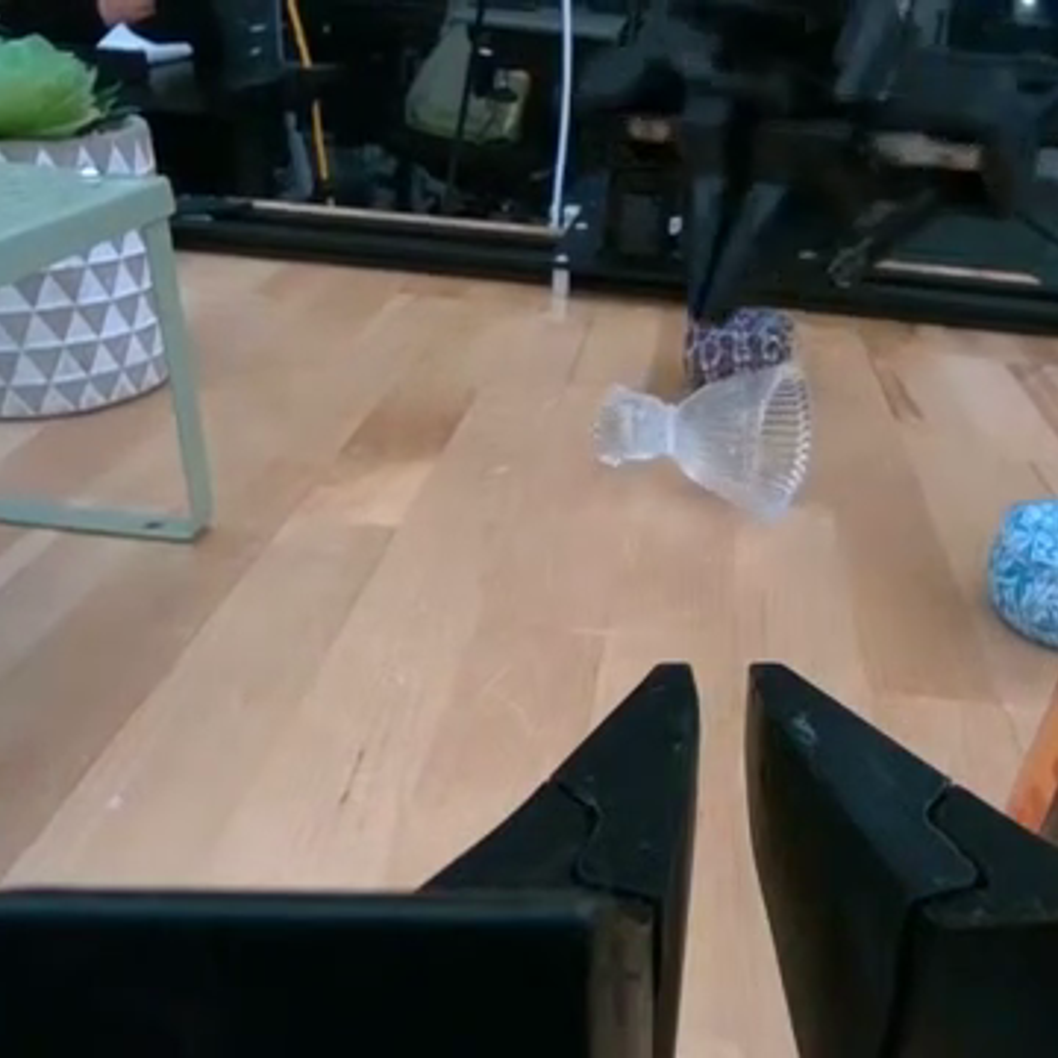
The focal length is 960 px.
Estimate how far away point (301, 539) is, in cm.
39.7
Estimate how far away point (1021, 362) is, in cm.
66.6
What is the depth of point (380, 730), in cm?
30.6
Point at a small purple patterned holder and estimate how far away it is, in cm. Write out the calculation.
Position in the image: (730, 348)
Opposite edges: (685, 357), (793, 328)
Size in pixels = √((793 - 685)² + (357 - 328)²) = 112 px
True size ≈ 6.1 cm
Depth = focal length × true size / size in pixels = 960 × 6.1 / 112 = 52.3 cm
